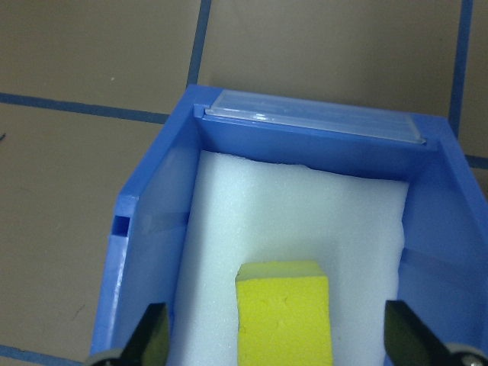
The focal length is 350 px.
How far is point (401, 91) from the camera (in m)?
0.311
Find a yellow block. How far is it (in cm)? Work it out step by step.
Pixel: (282, 295)
Opposite edges: (239, 315), (328, 312)
Span in pixels = √((328 - 239)² + (315 - 312)²) = 89 px
Actual span ≈ 5.4 cm
Depth = focal length · actual span / span in pixels = 350 · 5.4 / 89 = 21.2 cm
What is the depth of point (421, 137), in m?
0.239
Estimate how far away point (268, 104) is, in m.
0.270
